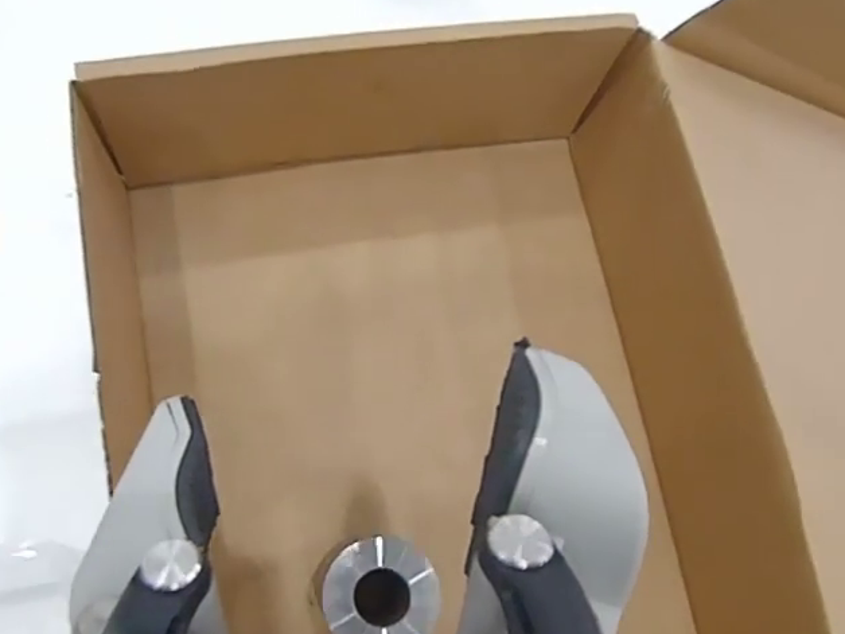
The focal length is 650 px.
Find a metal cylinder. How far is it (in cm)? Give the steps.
Position in the image: (377, 591)
Endpoints: (325, 617), (437, 580)
Span in pixels = sqrt((437 - 325)**2 + (617 - 580)**2) = 118 px
True span ~ 4.2 cm
Depth = focal length * true span / span in pixels = 650 * 4.2 / 118 = 23.1 cm
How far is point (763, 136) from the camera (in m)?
0.256
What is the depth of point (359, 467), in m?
0.256
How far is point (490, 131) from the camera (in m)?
0.280
